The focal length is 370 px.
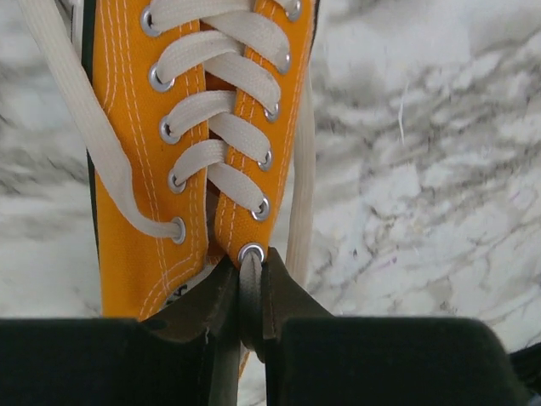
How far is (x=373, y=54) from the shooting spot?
193mm

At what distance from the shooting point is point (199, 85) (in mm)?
115

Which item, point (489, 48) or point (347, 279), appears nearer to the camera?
point (489, 48)

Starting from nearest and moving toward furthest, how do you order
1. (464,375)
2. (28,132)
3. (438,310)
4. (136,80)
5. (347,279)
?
(464,375) < (136,80) < (28,132) < (347,279) < (438,310)

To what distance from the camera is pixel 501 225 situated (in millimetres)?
305

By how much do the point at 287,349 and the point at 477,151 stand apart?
10.55 inches

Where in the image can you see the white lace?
[251,269]

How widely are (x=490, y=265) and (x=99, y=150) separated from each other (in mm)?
338

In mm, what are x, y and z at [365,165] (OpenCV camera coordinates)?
(58, -23, 227)

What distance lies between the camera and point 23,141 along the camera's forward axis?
0.16 m

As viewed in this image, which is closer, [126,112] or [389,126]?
[126,112]

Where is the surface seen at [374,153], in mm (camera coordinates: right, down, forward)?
(63, -30, 225)

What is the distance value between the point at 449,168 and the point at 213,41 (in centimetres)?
20.0

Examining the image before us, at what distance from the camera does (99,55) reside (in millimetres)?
115

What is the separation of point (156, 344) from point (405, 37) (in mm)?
205

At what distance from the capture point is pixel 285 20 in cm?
11.6

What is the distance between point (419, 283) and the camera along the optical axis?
0.31 metres

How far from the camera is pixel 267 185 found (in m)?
0.12
